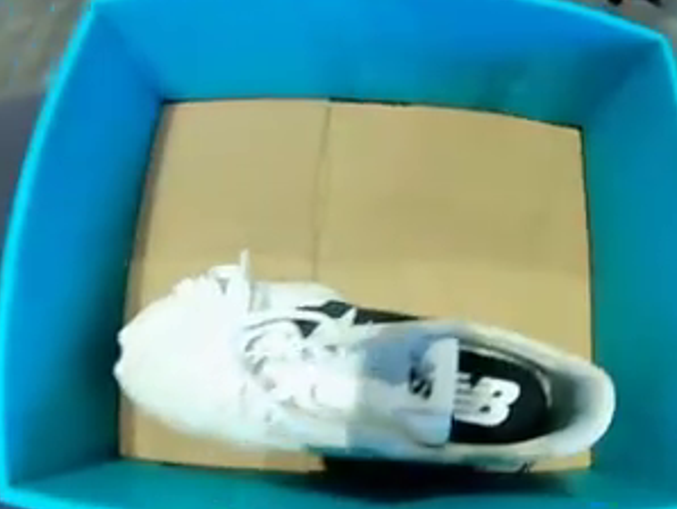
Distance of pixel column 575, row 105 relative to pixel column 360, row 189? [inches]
~7.3 inches

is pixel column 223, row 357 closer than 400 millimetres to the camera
yes

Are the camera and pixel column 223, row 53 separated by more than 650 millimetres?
no

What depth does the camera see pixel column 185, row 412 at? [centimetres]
It's roughly 25.1 centimetres from the lens.

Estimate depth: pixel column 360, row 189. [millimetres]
Roughly 356 millimetres from the viewpoint.

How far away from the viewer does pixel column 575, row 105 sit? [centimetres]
33.9 centimetres, roughly.

